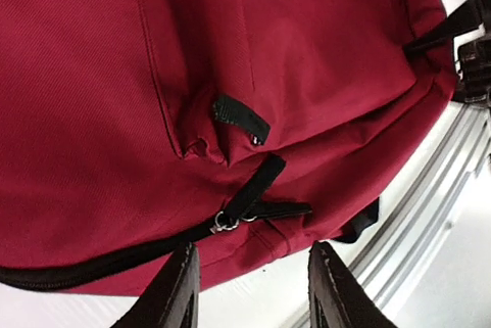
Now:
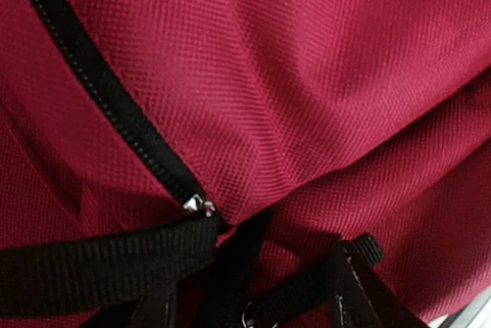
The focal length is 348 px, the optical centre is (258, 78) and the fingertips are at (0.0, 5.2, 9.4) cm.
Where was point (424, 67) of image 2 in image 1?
[341, 106]
